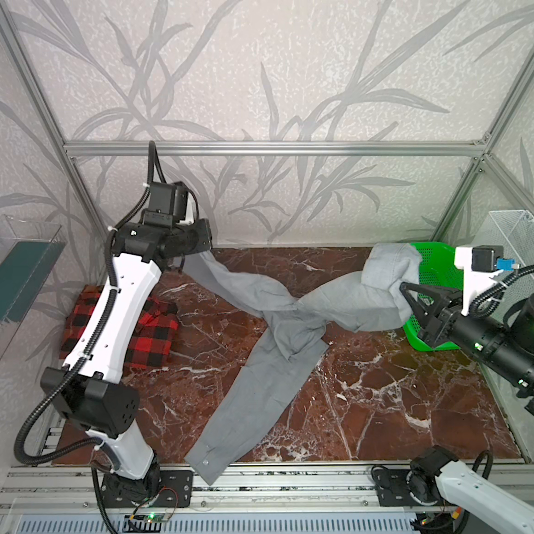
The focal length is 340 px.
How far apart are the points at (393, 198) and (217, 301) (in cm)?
68.7
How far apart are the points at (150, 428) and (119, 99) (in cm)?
84.7
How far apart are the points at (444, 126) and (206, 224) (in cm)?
75.2
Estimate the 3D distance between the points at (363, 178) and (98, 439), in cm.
98.8
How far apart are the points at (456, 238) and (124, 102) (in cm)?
111.9
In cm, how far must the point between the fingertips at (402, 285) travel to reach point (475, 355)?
14.5
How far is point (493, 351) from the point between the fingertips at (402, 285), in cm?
15.8
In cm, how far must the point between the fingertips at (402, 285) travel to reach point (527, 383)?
20.4
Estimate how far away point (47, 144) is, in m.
0.93
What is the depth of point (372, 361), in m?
0.97
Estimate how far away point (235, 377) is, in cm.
93.1
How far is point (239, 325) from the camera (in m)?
1.04
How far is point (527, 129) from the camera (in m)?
0.86
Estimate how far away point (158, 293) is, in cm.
111.7
